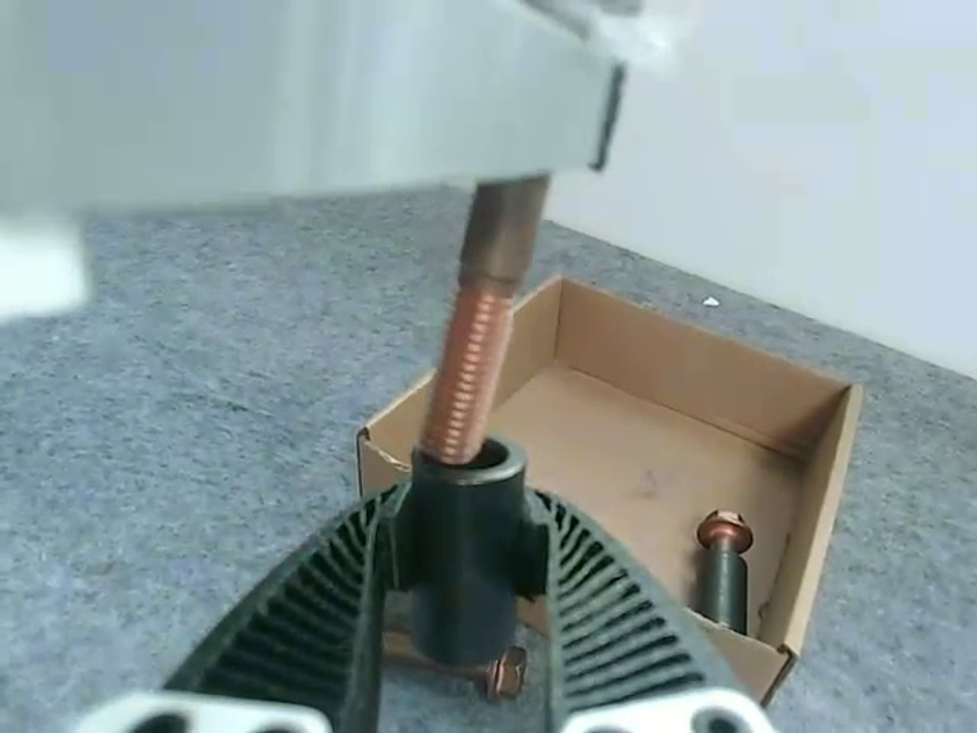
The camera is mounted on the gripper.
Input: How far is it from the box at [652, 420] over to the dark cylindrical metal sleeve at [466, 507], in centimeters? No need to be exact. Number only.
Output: 26
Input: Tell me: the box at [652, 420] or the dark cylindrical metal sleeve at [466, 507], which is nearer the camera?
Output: dark cylindrical metal sleeve
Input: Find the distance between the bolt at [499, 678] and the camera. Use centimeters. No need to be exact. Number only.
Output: 22
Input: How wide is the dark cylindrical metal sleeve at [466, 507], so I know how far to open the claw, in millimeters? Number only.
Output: 17
